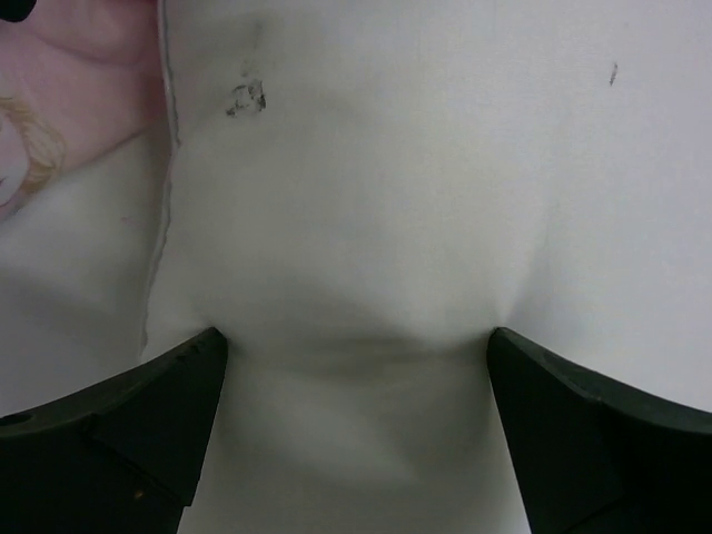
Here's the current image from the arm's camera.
Operator: Is distance camera to point (458, 135) smaller than 0.058 m? True or false?
Robot: False.
Operator: Camera-to-point (99, 485) range?
Robot: About 0.077 m.
Operator: Which one is more in the foreground, point (335, 427) or point (599, 446)?
Robot: Point (599, 446).
Operator: depth from camera for point (319, 95)
Robot: About 0.138 m.
Operator: Point (458, 307) — depth?
Robot: About 0.141 m.
Operator: Tell me the distance from the viewpoint to point (399, 58).
Robot: About 0.140 m.
